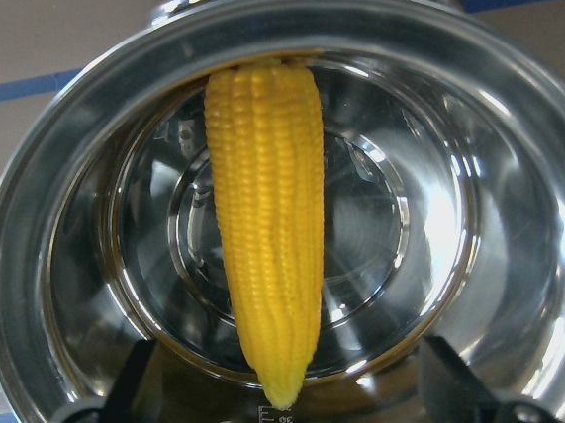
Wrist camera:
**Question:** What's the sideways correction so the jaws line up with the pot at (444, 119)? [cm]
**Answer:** Right: 7.8 cm

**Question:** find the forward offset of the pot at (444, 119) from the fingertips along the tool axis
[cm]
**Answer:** About 6.1 cm

